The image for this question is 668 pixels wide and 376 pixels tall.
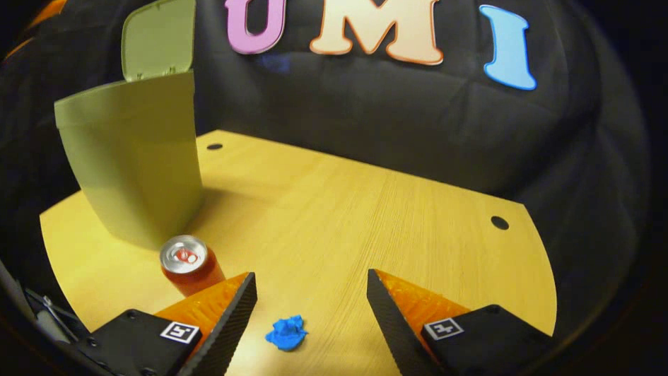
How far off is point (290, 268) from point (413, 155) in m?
0.467

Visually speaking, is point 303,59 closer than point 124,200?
No

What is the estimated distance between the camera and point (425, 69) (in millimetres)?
471

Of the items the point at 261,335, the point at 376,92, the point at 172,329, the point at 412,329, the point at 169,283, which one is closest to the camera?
the point at 172,329

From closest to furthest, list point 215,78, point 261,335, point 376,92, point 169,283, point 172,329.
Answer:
point 172,329 → point 261,335 → point 169,283 → point 376,92 → point 215,78

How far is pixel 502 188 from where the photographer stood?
544 mm

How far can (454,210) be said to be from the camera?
1.509ft

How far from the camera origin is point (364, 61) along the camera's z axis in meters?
0.511

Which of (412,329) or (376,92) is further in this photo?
(376,92)

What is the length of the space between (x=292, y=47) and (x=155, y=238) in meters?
0.629

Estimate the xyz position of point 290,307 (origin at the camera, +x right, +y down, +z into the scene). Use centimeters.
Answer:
(-4.7, 15.8, 23.4)

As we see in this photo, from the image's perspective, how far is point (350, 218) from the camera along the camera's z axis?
407 millimetres

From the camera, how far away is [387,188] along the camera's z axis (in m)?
0.520

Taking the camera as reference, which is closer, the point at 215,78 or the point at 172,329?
the point at 172,329

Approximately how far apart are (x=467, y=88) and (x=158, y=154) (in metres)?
0.641

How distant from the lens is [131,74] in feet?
0.866

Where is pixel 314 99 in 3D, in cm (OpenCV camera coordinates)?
(-4.9, -28.5, 61.4)

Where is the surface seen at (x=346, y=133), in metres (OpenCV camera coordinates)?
(0.038, -0.174, 0.635)

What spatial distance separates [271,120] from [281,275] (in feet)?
1.900

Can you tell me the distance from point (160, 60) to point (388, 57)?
505 mm

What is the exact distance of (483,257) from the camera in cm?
33.1

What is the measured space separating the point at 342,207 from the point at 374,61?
415 mm

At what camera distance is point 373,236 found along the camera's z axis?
367 millimetres
